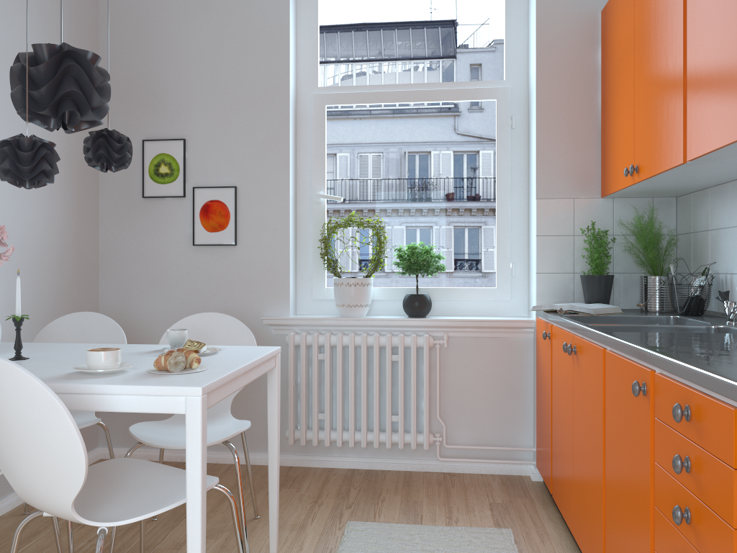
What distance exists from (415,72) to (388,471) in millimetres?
2178

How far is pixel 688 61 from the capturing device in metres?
2.08

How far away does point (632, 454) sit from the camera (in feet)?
5.46

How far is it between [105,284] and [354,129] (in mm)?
1650

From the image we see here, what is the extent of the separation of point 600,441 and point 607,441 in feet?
0.25

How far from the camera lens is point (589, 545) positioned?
2126 millimetres

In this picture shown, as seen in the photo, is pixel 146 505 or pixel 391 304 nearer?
pixel 146 505

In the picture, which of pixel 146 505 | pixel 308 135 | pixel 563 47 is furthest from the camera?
pixel 308 135

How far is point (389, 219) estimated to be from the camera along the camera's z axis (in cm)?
355

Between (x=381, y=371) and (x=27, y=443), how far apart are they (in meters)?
2.14

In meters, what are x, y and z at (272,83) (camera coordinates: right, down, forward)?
(-0.42, -1.01, 3.47)

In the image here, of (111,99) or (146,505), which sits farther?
(111,99)

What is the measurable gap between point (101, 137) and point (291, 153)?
133 centimetres

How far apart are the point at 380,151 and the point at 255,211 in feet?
2.52

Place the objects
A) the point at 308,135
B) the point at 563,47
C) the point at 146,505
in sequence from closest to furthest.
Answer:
the point at 146,505, the point at 563,47, the point at 308,135

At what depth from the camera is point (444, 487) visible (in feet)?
10.2

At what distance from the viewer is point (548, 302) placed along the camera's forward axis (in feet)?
10.5

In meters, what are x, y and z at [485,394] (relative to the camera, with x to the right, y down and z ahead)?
(0.71, 0.65, 3.32)

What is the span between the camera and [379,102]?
3549mm

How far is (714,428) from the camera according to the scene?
46.7 inches

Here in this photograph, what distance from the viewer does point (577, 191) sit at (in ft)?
10.4

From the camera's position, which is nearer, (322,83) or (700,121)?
(700,121)

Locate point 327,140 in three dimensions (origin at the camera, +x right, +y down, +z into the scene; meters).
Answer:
(-0.12, -0.73, 3.60)
